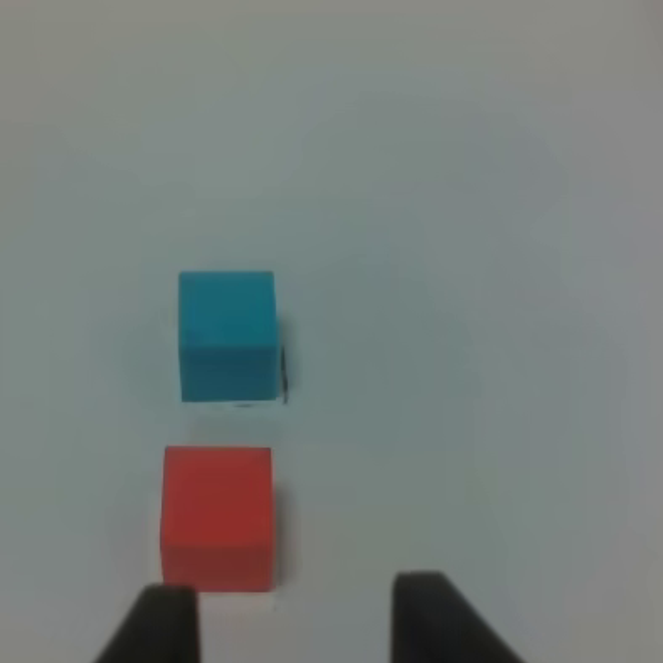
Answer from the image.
Reading the image line by line, starting at the top like a page of text, which of the blue block near <228, 318> or the red block near <217, 534> comes earlier? The blue block.
In a y-up frame laid over the photo, is the y component of the offset vector from the red block near <217, 534> toward the blue block near <228, 318> negative or positive? Positive.
